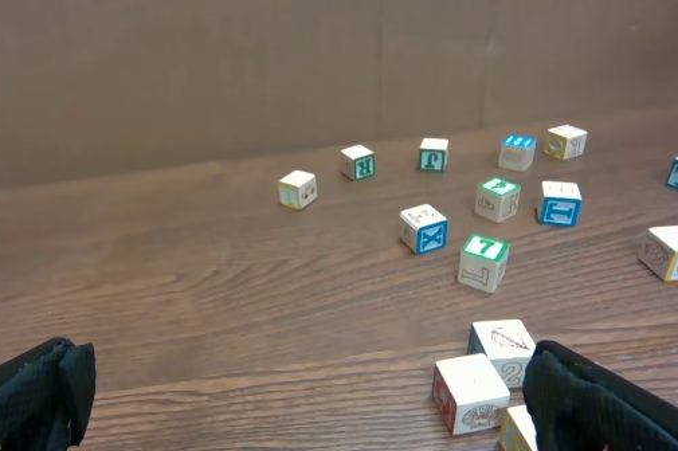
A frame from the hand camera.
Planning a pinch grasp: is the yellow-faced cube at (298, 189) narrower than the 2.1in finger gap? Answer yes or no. yes
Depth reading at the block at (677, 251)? 12.4in
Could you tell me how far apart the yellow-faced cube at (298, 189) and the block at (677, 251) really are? 12.4in
